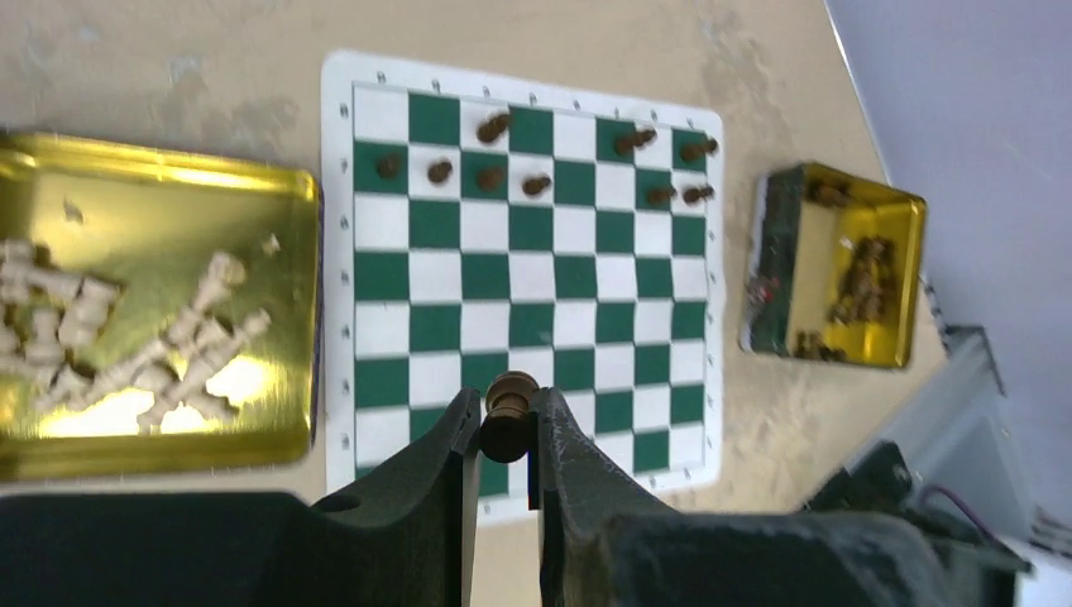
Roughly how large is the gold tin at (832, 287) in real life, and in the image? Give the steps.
Actual size ≈ 17.4 cm
Edge pixels: (825, 358), (846, 173)
Apparent size = √((846 - 825)² + (358 - 173)²) = 186 px
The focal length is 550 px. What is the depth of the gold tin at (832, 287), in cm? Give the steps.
Distance = focal length · actual size / apparent size = 550 · 17.4 / 186 = 51.5 cm
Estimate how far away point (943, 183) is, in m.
0.584
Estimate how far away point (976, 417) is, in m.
0.644
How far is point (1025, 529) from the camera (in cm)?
69.0
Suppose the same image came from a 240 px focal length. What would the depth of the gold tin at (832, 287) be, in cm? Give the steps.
Distance = focal length · actual size / apparent size = 240 · 17.4 / 186 = 22.5 cm
